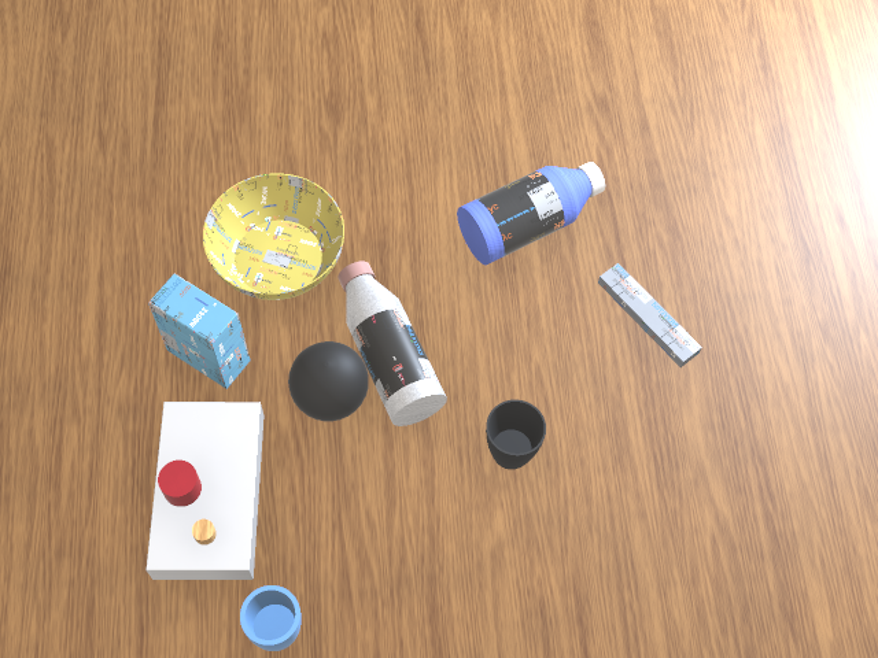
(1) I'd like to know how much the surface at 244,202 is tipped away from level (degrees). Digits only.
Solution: 64
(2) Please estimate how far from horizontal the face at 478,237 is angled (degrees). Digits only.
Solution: 88
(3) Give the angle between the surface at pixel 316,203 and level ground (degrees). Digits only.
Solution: 66
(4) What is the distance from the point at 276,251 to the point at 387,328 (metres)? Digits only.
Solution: 0.15
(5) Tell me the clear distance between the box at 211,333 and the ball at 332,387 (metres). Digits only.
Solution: 0.05
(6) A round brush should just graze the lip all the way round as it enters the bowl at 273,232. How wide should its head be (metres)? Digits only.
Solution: 0.12
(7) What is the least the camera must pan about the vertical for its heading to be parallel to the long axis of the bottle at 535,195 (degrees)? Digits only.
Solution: 57
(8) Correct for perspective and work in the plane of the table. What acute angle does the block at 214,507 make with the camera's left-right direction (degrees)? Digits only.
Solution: 90
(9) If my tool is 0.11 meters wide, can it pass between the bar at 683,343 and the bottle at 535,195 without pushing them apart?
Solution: no
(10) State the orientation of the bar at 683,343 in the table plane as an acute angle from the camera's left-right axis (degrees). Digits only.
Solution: 51
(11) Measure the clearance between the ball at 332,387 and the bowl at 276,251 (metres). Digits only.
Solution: 0.05
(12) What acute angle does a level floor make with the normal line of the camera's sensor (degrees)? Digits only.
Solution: 63
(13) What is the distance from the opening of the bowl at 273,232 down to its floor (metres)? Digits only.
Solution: 0.04
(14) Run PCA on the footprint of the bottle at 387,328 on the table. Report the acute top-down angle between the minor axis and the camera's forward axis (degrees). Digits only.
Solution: 66
